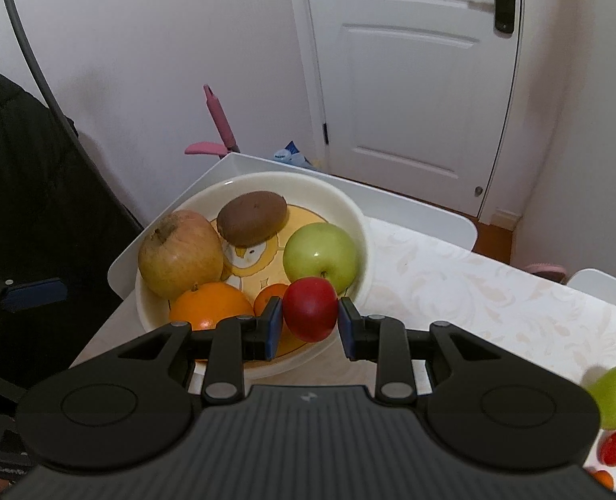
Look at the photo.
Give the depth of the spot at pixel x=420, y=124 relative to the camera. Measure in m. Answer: 1.029 meters
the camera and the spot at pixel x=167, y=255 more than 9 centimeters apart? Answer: yep
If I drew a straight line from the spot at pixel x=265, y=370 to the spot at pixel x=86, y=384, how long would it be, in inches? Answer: 5.2 inches
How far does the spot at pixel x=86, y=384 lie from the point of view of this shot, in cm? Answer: 4.9 centimeters
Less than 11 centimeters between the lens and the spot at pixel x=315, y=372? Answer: nope
